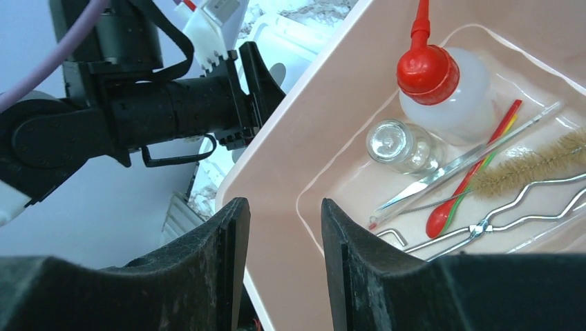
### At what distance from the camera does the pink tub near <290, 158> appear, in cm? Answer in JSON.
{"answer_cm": 29.3}

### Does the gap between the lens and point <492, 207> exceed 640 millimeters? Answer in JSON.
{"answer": false}

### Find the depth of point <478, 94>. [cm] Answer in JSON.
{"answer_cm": 20.1}

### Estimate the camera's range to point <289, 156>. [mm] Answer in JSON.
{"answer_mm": 289}

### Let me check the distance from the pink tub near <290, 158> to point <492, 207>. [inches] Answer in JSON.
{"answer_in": 7.4}

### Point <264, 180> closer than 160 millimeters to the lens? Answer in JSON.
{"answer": false}

